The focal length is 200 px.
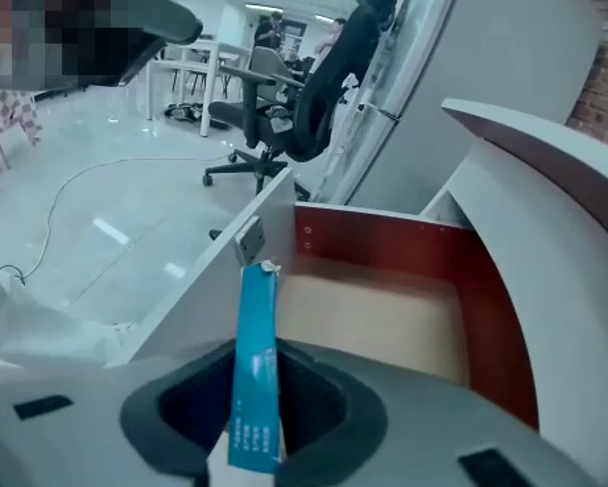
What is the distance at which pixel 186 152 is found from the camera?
1.177 meters

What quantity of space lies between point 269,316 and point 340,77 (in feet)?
3.098

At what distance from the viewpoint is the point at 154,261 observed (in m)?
0.624

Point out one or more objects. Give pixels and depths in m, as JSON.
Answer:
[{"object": "open drawer", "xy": [401, 244], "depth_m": 0.287}]

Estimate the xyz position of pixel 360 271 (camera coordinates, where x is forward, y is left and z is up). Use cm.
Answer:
(32.1, -9.1, -4.4)

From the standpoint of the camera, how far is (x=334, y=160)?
1127 millimetres

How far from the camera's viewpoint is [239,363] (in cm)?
8.3

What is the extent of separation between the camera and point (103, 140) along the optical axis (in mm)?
928

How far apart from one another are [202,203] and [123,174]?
0.554 metres

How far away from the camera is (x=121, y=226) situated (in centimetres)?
63.5

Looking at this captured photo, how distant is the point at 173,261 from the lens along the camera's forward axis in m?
0.663

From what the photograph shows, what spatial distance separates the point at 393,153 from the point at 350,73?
1.887 feet

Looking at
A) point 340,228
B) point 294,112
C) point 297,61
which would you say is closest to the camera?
point 340,228

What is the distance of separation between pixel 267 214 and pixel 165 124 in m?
1.963

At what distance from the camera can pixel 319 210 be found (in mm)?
293

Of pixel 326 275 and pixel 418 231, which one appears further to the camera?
pixel 326 275

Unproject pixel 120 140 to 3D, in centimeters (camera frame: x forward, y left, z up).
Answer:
(100.1, 134.4, 81.3)

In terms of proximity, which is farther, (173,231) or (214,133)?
(214,133)
